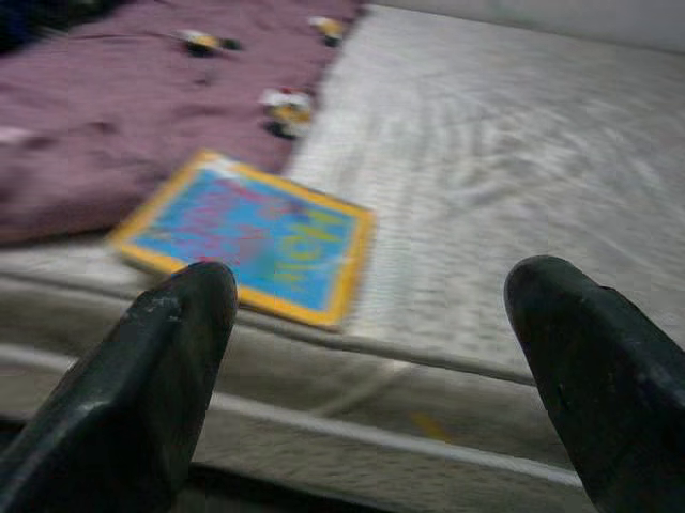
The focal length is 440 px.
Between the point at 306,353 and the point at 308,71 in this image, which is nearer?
the point at 306,353

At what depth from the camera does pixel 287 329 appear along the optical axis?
0.336 meters

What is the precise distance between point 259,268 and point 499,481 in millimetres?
263

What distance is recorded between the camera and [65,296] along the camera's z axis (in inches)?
13.54

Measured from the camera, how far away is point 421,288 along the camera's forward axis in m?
0.390

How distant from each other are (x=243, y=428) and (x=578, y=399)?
1.110 feet

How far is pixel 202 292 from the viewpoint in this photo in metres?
0.082

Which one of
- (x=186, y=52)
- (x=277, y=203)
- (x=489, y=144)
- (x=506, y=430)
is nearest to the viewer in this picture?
(x=506, y=430)

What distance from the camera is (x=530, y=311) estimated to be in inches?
3.63

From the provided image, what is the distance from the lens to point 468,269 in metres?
0.415

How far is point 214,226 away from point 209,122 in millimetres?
217

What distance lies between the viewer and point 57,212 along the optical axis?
36.7 centimetres

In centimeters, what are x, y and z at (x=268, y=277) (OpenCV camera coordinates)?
(-6.2, 1.6, 35.9)

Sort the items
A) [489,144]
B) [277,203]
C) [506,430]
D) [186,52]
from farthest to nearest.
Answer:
[186,52] > [489,144] > [277,203] > [506,430]

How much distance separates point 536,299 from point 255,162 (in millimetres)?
433

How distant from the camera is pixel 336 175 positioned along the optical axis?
0.526 meters

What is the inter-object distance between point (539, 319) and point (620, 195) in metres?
0.580

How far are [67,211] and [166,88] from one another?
311 mm

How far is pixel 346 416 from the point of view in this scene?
0.342 metres

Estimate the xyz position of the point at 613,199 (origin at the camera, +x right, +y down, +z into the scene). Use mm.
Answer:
(344, -75, 550)

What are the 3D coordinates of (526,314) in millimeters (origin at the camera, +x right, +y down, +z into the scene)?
(40, 12, 95)

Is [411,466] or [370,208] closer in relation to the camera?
[411,466]

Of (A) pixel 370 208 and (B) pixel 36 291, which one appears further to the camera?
(A) pixel 370 208
